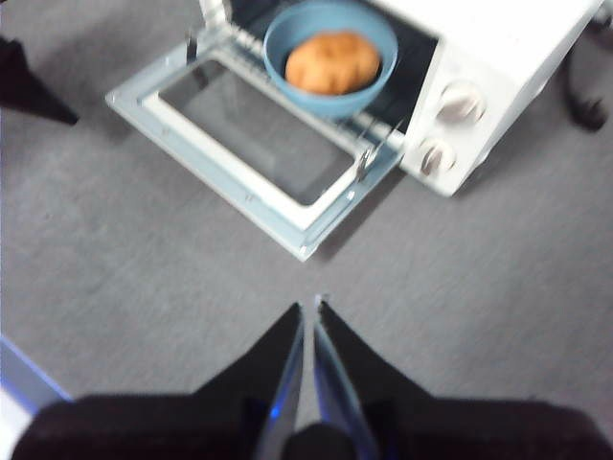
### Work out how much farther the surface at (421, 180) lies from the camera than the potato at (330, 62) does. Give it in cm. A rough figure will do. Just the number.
12

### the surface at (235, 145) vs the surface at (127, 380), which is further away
surface at (235, 145)

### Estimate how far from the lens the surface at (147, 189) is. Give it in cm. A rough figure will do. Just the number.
48

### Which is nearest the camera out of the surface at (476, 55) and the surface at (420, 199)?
surface at (476, 55)

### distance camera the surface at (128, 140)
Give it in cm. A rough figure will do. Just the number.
51

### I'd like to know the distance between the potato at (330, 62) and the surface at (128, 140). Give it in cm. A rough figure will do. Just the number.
27

